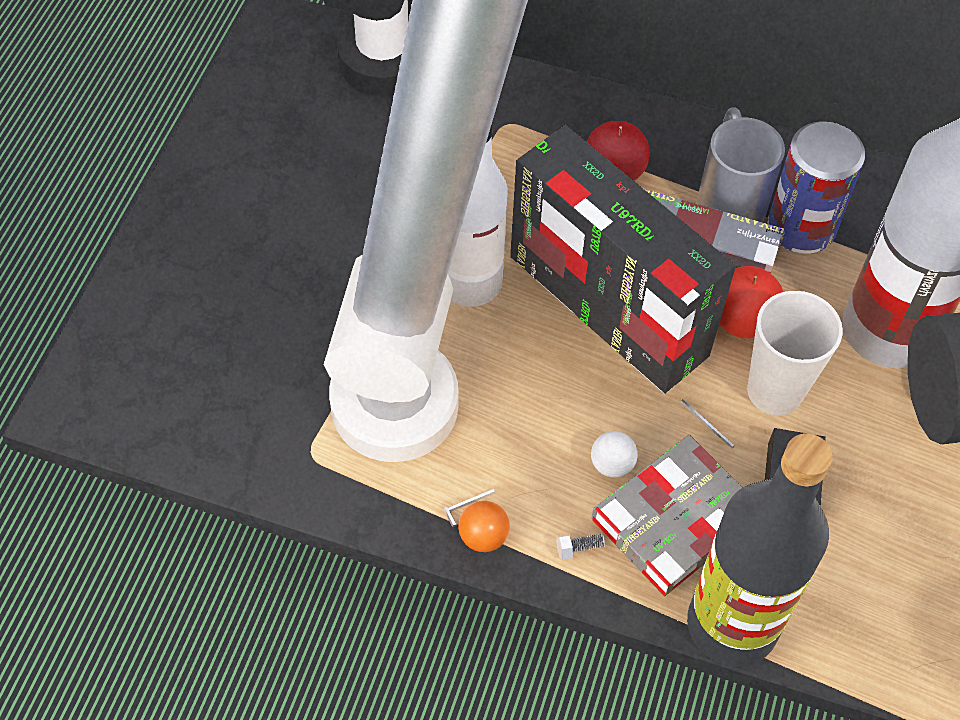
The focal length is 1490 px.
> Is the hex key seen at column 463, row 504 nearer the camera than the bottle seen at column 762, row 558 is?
Nope
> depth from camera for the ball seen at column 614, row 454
About 1.26 meters
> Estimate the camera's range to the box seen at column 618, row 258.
About 1.25 meters
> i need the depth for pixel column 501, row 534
About 1.23 meters
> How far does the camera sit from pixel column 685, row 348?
About 1.28 meters
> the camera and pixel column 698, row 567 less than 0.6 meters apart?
Nope
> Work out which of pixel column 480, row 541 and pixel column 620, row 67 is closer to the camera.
Pixel column 480, row 541
